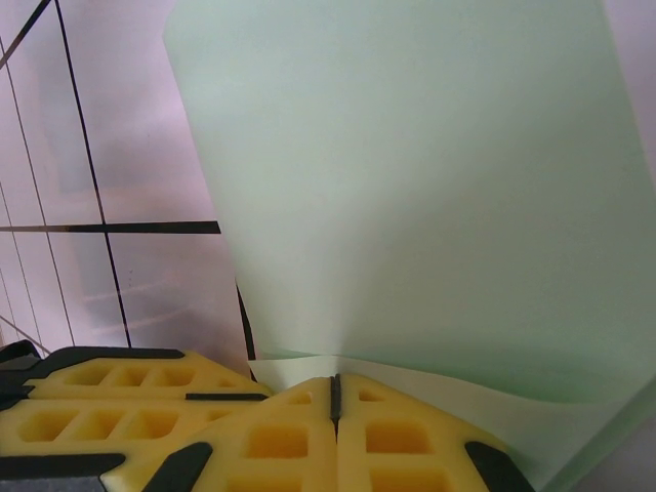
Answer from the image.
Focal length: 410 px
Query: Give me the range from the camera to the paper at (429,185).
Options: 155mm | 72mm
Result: 72mm
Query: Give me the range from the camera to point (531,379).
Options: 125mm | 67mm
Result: 67mm
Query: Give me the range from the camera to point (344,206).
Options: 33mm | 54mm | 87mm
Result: 87mm
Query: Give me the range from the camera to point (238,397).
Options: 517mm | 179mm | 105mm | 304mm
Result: 105mm
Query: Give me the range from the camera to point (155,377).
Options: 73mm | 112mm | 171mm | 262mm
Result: 112mm
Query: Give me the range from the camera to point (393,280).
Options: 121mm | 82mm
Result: 82mm
